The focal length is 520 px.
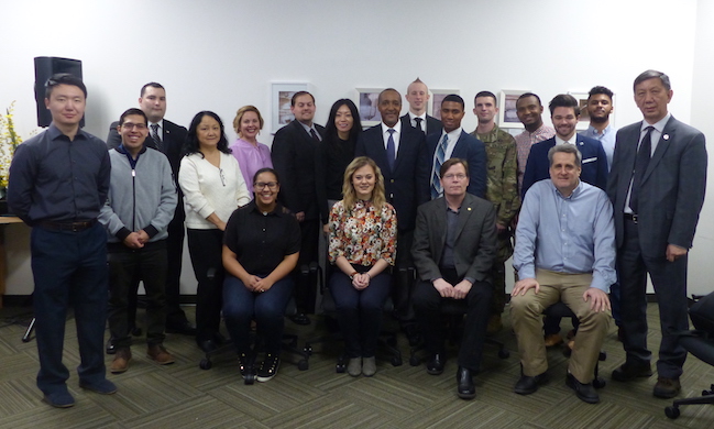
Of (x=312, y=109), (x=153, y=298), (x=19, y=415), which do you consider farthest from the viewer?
(x=312, y=109)

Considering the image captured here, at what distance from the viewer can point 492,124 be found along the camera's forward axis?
369 cm

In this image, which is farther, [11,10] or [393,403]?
[11,10]

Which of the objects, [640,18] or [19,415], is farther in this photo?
[640,18]

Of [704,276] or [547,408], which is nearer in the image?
[547,408]

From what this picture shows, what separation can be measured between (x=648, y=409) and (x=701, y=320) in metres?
0.54

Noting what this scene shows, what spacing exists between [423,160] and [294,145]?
91 cm

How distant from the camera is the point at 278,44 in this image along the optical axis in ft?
14.3

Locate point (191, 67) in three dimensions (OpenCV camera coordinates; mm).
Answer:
(-1385, -1233, 4332)

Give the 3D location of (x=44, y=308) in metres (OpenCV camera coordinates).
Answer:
(-1.56, 0.47, 2.57)

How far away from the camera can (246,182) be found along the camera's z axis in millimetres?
3662

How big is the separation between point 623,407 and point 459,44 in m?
3.05

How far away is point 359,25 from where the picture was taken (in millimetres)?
4355

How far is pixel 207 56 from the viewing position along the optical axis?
4.34m

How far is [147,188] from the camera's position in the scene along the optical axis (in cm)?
307

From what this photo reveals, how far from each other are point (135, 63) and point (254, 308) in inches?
102

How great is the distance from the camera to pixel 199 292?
3275mm

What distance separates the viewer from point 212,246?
3.31 m

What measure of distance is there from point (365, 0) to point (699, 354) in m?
3.48

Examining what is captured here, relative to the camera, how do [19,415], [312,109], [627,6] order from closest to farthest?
[19,415]
[312,109]
[627,6]

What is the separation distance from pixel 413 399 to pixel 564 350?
4.12 ft

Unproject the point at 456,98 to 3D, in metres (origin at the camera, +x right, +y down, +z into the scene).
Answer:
(0.67, -0.78, 3.48)

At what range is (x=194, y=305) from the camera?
4562mm
